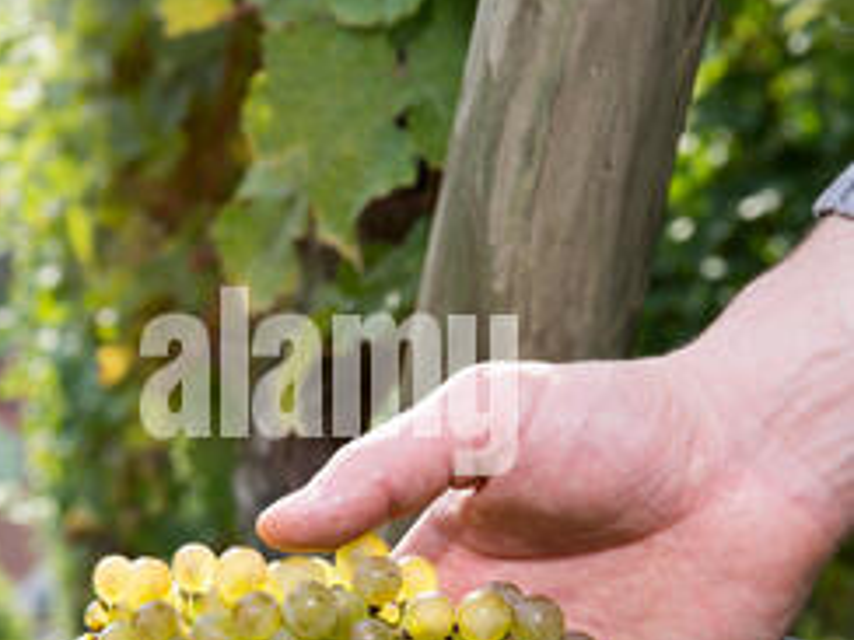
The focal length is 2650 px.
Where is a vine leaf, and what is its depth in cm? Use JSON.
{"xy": [327, 124], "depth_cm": 117.5}
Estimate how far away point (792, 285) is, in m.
0.911
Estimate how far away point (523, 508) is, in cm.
86.9
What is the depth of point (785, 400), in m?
0.899
